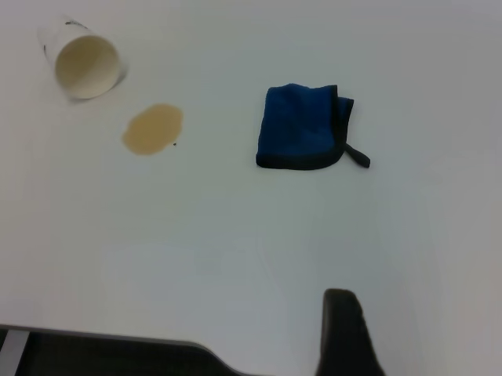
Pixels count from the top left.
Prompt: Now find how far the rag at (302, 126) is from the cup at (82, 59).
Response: 30.5 centimetres

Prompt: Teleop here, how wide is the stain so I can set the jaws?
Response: 8.5 centimetres

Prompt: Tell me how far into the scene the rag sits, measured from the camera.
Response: 59.1 centimetres

